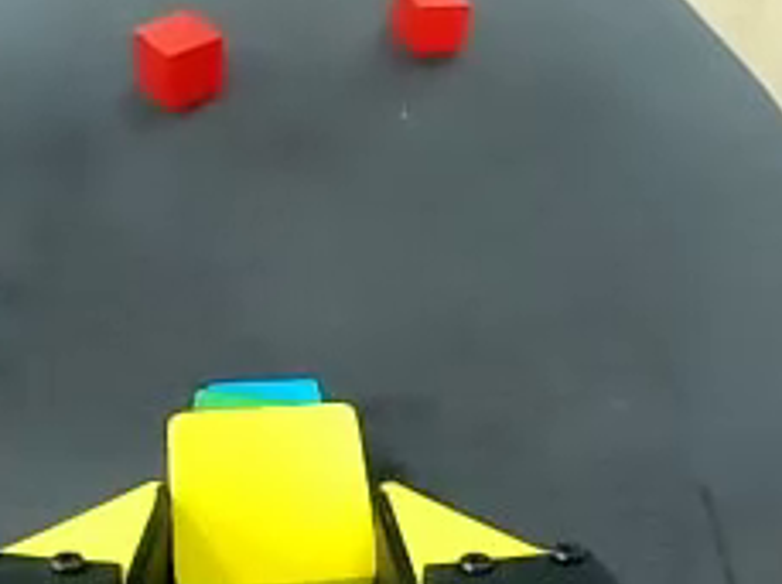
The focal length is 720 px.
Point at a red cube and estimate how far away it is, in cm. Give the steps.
Position in the image: (175, 49)
Edge pixels: (168, 20), (196, 104)
Size in pixels = sqrt((196 - 168)^2 + (104 - 20)^2) = 89 px
Actual size: about 4.1 cm
Depth = focal length * actual size / size in pixels = 720 * 4.1 / 89 = 33.2 cm
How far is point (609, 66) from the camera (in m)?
0.375
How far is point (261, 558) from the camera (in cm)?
9.7
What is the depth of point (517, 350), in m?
0.240
